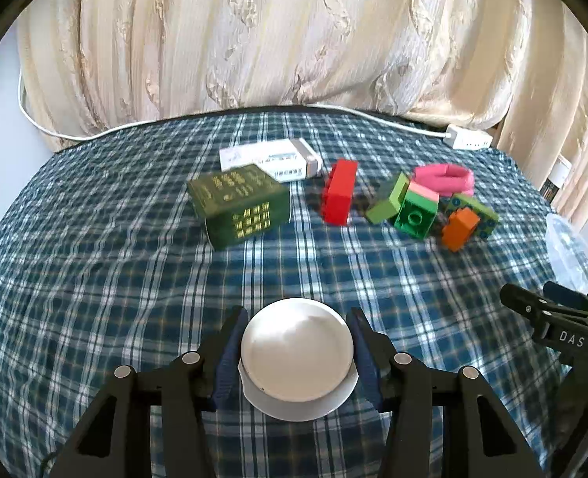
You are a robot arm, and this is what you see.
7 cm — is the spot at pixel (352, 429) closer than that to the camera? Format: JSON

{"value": false}

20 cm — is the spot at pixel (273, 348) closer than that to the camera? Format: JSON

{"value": true}

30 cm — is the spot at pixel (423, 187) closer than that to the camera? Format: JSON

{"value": true}

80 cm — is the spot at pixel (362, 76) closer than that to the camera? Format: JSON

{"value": true}

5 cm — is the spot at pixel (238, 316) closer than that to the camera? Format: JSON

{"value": false}

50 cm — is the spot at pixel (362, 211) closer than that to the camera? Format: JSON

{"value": true}

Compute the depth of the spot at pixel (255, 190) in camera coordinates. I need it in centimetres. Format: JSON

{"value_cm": 17.3}

